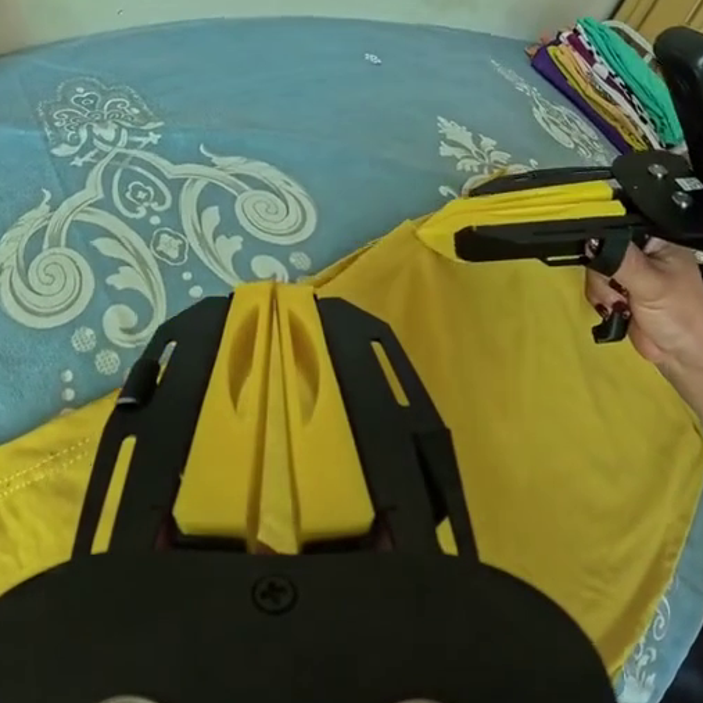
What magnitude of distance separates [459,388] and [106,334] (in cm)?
28.2

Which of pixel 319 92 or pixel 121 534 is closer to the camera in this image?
pixel 121 534

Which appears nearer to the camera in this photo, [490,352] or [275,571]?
[275,571]

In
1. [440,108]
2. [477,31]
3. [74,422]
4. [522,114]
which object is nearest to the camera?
[74,422]

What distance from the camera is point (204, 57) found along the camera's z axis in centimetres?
38.8

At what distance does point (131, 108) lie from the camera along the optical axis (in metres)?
0.316

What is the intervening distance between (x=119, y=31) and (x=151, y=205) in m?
0.364

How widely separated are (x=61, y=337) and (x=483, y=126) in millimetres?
643

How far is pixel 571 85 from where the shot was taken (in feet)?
2.691

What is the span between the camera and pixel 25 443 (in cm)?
18.0

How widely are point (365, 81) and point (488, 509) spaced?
552mm

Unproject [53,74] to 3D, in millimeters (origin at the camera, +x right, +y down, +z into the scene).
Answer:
(-344, -327, 292)

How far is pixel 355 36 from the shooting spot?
21.52 inches

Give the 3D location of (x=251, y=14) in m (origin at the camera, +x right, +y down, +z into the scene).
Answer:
(-0.141, -0.559, 0.478)

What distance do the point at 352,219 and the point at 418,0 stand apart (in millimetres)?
727

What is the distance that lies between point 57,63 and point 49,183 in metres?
0.231

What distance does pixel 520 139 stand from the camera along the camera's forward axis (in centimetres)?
59.3

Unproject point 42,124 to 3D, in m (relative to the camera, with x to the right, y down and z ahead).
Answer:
(-0.310, -0.229, 0.267)

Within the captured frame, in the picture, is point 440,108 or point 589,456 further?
point 440,108

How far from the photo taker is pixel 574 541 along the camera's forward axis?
0.317 meters

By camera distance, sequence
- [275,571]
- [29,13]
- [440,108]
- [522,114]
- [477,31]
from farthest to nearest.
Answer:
[477,31]
[522,114]
[440,108]
[29,13]
[275,571]

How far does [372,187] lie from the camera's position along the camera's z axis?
392 mm

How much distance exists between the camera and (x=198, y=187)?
1.029 feet
